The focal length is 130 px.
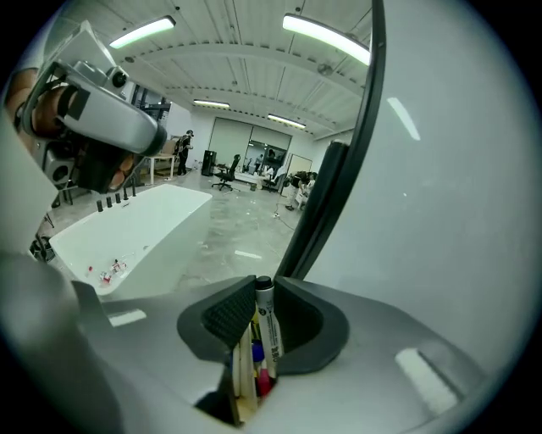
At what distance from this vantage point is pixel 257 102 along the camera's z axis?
9.604 ft

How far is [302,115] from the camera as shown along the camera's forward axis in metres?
3.11

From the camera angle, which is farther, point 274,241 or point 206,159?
point 206,159

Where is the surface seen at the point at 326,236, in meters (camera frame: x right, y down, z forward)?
(0.055, 0.021, 0.116)

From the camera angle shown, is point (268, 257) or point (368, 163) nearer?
point (368, 163)

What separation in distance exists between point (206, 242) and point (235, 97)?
400.6cm

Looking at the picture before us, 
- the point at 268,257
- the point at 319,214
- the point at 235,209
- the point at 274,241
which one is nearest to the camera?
the point at 319,214

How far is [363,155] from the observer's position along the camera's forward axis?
0.280 feet

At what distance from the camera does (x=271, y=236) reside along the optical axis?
7.264 feet

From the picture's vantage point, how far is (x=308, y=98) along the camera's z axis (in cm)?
237.3

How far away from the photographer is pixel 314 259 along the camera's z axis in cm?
12.7

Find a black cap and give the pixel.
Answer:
(264, 282)

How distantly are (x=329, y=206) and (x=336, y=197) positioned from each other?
1.0cm

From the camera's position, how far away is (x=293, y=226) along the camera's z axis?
9.141ft

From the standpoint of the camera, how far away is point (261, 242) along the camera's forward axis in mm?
2002

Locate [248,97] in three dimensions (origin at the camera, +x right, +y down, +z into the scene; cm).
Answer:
(-59.6, -333.7, 285.1)

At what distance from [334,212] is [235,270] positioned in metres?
1.48

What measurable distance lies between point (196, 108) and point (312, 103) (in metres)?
4.77
